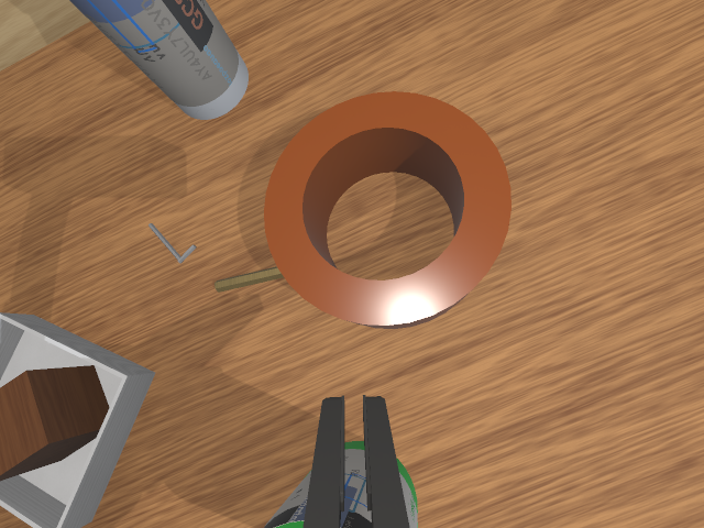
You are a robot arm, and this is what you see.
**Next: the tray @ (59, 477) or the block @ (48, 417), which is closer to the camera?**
block

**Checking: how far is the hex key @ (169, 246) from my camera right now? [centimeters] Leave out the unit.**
23.5

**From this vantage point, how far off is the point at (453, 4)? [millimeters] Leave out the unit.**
237

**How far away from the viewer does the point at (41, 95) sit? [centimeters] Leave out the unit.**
29.0

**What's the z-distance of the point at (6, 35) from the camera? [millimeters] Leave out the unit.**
477

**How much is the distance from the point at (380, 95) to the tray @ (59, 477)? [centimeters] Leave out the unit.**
28.9

